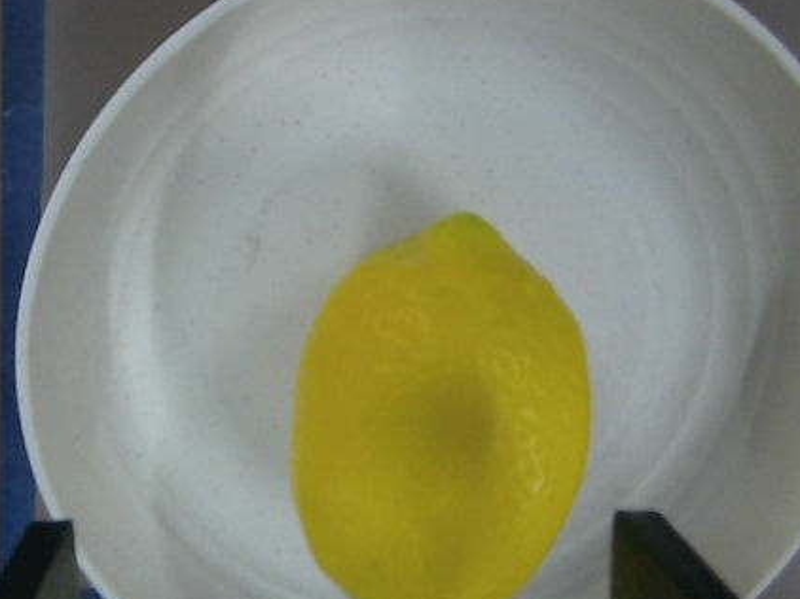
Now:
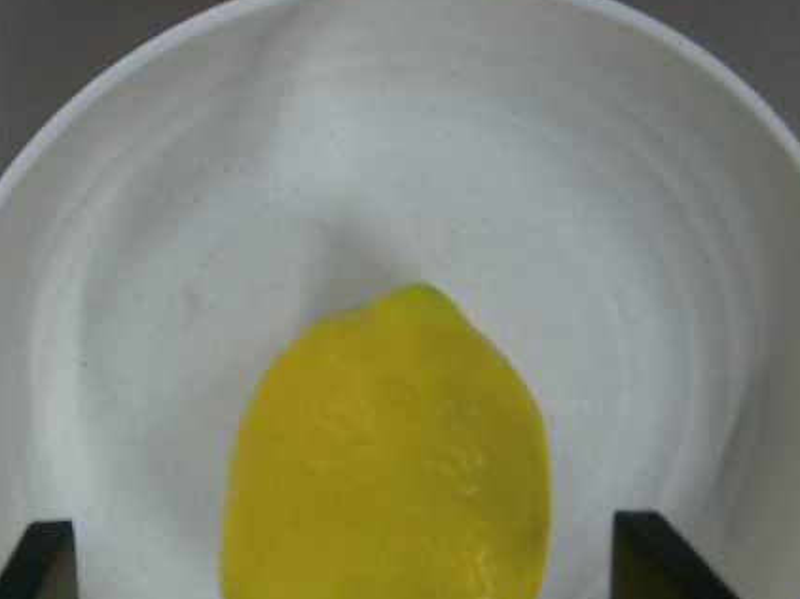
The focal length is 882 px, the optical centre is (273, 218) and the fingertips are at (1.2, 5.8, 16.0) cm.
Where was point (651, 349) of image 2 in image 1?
[676, 274]
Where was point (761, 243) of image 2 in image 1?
[775, 170]
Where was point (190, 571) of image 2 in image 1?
[257, 495]
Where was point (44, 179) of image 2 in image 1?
[124, 132]
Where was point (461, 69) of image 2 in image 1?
[493, 19]
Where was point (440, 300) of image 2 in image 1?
[484, 228]
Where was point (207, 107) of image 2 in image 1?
[262, 65]
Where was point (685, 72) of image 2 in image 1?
[700, 13]
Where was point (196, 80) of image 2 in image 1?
[253, 40]
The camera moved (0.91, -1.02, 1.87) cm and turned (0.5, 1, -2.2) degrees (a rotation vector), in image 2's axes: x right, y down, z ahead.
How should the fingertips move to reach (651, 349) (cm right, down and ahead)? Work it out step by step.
Same point in image 1: (676, 274)
Lens distortion: small
Without the rotation = (676, 274) rotated by (-0.5, -1, 2.2) degrees = (655, 296)
Disparity in y = 296 - 349 = -53 px
Pixels from centre = 296 - 218 = 78 px
Depth = (focal length · move down - pixels from centre · move ahead) / disparity = (882 · (-1.02) - 78 · 1.87) / (-53) = (-899.64 - 145.86) / (-53) = -1045.5 / (-53) = 19.7 cm
Right of the camera = (x - centre x) · depth / focal length = (651 - 273) · 19.7 / 882 = 8.4 cm
Down from the camera = (y - centre y) · depth / focal length = (349 - 218) · 19.7 / 882 = 2.9 cm
From the fingertips = (right, down, depth) - fingertips = (8.4, 2.9, 19.7) - (1.2, 5.8, 16.0) = (7.2, -2.9, 3.7) cm
Is that point where the fingertips would close? no
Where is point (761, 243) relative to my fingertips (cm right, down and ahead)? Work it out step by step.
Same point in image 1: (775, 170)
Lens distortion: small
Without the rotation = (775, 170) rotated by (-0.5, -1, 2.2) degrees = (756, 197)
Disparity in y = 197 - 243 = -46 px
Pixels from centre = 197 - 218 = -21 px
Depth = (focal length · move down - pixels from centre · move ahead) / disparity = (882 · (-1.02) - (-21) · 1.87) / (-46) = (-899.64 - (-39.27)) / (-46) = -860.37 / (-46) = 18.7 cm
Right of the camera = (x - centre x) · depth / focal length = (761 - 273) · 18.7 / 882 = 10.3 cm
Down from the camera = (y - centre y) · depth / focal length = (243 - 218) · 18.7 / 882 = 0.5 cm
From the fingertips = (right, down, depth) - fingertips = (10.3, 0.5, 18.7) - (1.2, 5.8, 16.0) = (9.1, -5.3, 2.7) cm
Is that point where the fingertips would close? no
